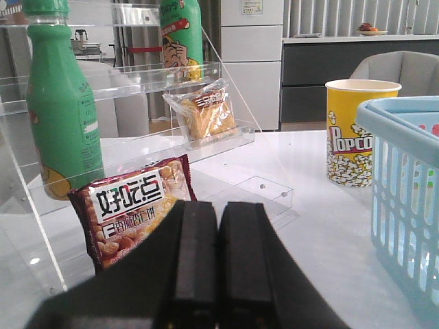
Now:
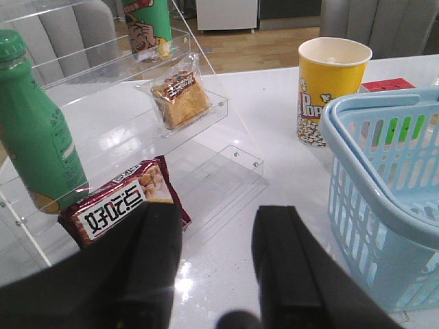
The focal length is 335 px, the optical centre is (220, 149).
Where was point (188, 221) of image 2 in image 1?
hidden
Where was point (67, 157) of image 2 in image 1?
[89, 133]
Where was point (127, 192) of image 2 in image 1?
[145, 179]
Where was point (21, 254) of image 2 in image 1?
[17, 265]
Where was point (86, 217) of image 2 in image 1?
[98, 195]
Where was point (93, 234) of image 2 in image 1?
[102, 217]
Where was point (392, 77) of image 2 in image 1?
hidden
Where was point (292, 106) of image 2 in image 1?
[320, 155]
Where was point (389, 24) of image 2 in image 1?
hidden
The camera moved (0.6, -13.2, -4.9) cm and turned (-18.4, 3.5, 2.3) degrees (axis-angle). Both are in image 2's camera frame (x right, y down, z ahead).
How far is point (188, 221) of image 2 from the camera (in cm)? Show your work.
Same point in image 1: hidden, so can't triangulate
Depth by eye ≈ 49.9 cm
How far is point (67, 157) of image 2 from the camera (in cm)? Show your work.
Same point in image 1: (89, 133)
Lens distortion: small
Corrected for the turn = (89, 133) rotated by (18.4, -3.5, -2.3) degrees = (52, 24)
Disparity in y = 24 - 157 = -133 px
Pixels from centre = 24 - 149 = -125 px
Depth = (focal length * move down - pixels from centre * move ahead) / disparity = (335 * (-13.2) - (-125) * (-4.9)) / (-133) = (-4422 - 612.5) / (-133) = -5034.5 / (-133) = 37.9 cm
